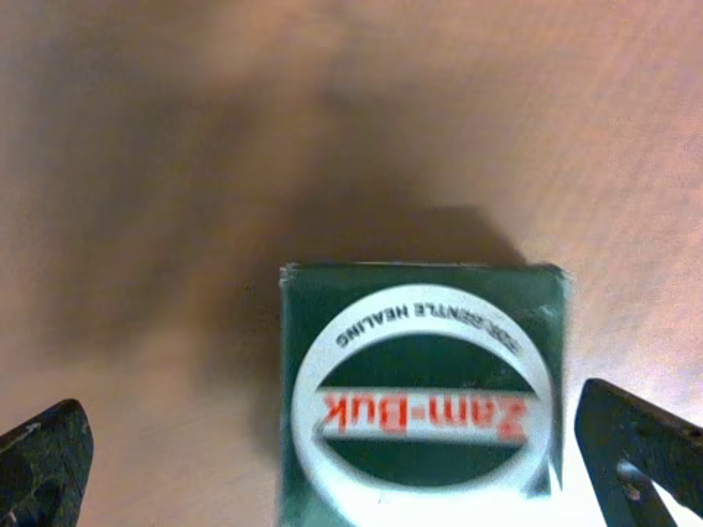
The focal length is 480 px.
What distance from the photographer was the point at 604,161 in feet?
0.44

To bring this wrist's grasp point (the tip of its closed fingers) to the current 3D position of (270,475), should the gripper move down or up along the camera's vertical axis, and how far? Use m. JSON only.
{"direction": "down", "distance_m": 0.027}

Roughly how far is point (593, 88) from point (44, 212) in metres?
0.16

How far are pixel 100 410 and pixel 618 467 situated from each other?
13.1 cm

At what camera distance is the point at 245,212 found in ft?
0.44

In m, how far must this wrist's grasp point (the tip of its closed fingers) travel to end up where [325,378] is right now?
0.01

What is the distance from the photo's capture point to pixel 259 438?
135 millimetres

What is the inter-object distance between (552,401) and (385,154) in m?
0.07

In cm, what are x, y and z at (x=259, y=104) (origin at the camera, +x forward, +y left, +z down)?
(13.4, 2.6, -4.5)

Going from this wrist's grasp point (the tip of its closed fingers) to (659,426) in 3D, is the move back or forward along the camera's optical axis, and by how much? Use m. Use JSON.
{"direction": "back", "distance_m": 0.019}

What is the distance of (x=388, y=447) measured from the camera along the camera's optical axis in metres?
0.10

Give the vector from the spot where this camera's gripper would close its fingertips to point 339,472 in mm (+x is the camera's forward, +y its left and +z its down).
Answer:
(3, -3, 9)

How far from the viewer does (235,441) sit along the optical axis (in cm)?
13.5

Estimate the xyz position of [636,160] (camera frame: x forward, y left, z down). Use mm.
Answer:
(133, -77, -28)

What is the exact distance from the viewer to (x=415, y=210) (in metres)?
0.13

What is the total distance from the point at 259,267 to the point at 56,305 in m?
0.06

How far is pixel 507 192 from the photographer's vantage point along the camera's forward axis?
0.13 metres

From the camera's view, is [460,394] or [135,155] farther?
[135,155]

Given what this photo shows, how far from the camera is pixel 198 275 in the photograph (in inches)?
5.30

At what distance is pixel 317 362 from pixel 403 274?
0.085ft

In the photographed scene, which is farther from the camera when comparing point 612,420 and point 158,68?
point 158,68

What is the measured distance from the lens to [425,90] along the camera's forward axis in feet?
0.44

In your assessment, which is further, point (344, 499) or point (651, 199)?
point (651, 199)

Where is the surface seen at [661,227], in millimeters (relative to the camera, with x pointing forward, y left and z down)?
(133, -84, -10)

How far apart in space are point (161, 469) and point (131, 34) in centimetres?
12.8
